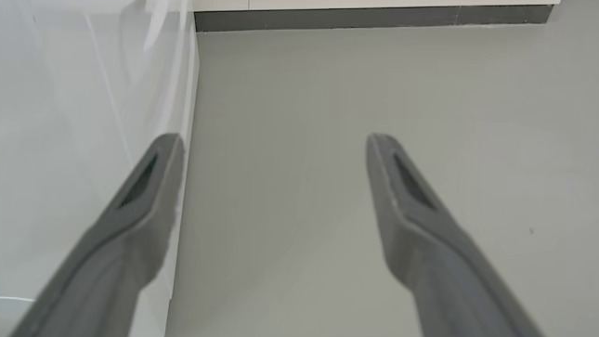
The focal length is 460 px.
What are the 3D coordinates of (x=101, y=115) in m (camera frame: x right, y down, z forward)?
(-0.119, -0.032, 0.265)

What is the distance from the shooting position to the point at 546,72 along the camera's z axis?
0.81 meters

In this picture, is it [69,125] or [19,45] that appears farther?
[69,125]

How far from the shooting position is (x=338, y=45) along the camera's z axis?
0.84 m

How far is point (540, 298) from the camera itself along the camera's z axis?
0.54 m

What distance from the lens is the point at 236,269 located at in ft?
1.78

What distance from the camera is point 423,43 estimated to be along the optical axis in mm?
850

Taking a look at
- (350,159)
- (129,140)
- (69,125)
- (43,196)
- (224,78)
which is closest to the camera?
(69,125)

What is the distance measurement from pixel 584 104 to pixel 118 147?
0.75 meters

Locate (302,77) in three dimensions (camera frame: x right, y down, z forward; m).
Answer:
(0.004, -0.157, 0.777)

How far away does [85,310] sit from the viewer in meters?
0.07

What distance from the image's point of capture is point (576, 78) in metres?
0.80

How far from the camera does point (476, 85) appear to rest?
0.78 m

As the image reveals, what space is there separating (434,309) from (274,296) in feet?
1.51

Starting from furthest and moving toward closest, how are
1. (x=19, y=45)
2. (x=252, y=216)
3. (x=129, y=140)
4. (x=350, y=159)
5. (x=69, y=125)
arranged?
(x=350, y=159) > (x=252, y=216) > (x=129, y=140) > (x=69, y=125) > (x=19, y=45)

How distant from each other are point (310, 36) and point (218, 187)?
0.39m

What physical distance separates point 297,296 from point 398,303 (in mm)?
111

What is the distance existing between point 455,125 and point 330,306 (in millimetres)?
357

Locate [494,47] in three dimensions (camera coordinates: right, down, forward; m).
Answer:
(0.358, -0.224, 0.850)

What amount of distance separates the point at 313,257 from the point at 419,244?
480 millimetres

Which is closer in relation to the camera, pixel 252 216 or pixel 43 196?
pixel 43 196

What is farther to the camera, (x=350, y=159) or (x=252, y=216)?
(x=350, y=159)

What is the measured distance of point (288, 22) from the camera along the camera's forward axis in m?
0.85
